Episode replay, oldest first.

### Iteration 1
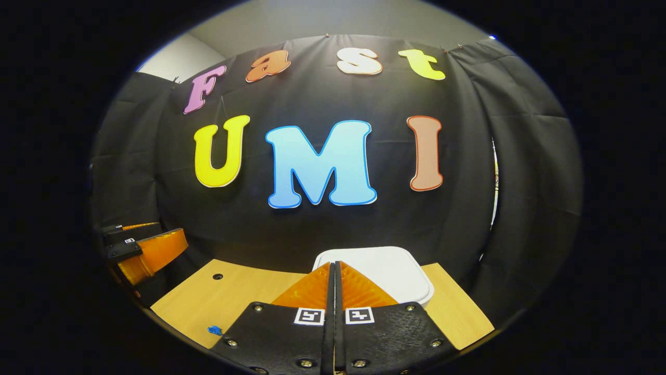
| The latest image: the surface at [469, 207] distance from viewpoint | 0.507 m |
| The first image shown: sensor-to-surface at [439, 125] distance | 0.477 m |

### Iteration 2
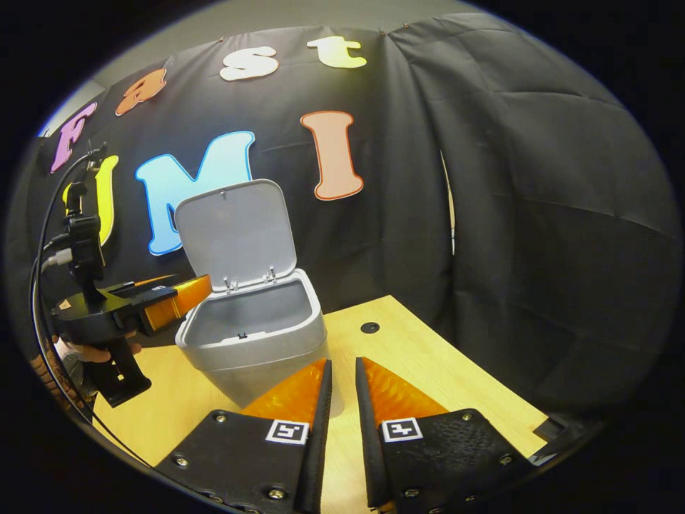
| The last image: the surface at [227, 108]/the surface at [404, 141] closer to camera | the surface at [227, 108] |
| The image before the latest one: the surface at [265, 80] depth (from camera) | 0.483 m |
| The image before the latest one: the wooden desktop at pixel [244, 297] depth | 0.426 m |
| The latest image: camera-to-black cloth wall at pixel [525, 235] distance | 0.439 m |
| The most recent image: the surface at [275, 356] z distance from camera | 0.231 m |
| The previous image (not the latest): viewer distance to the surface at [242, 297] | 0.424 m |
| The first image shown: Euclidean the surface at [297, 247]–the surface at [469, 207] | 0.710 m |
